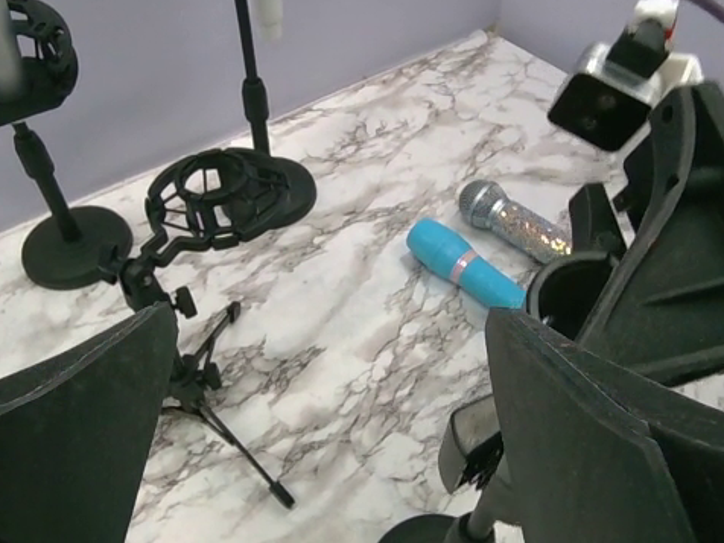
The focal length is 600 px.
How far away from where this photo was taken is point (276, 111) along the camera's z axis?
30.92 inches

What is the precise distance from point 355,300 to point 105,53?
36.2 centimetres

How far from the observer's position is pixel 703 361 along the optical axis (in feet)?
0.611

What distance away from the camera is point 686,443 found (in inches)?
2.56

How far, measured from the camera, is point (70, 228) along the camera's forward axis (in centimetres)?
59.8

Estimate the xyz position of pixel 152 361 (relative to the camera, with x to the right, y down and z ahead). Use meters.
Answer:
(-0.047, 0.020, 0.133)

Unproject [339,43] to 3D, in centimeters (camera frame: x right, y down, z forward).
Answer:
(-3.0, -30.5, 78.3)

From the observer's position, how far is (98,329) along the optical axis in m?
0.563

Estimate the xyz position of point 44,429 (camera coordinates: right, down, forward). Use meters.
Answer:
(-0.046, 0.023, 0.087)

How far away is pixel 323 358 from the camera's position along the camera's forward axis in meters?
0.545

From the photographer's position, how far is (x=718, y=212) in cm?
21.1

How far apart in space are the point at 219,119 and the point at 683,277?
639 mm

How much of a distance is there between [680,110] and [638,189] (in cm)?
5.5

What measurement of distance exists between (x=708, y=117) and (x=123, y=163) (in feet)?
2.077

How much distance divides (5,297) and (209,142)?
297 mm

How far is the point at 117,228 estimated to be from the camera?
24.69 inches

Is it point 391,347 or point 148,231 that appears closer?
point 391,347

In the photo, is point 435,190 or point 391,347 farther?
point 435,190

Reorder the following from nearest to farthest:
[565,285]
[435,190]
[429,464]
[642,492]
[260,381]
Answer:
1. [642,492]
2. [565,285]
3. [429,464]
4. [260,381]
5. [435,190]

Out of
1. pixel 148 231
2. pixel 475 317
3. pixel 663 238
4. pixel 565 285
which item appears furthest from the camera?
pixel 148 231

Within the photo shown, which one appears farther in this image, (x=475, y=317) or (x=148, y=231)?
(x=148, y=231)

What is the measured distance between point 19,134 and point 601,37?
746 mm

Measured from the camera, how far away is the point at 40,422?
0.086 m
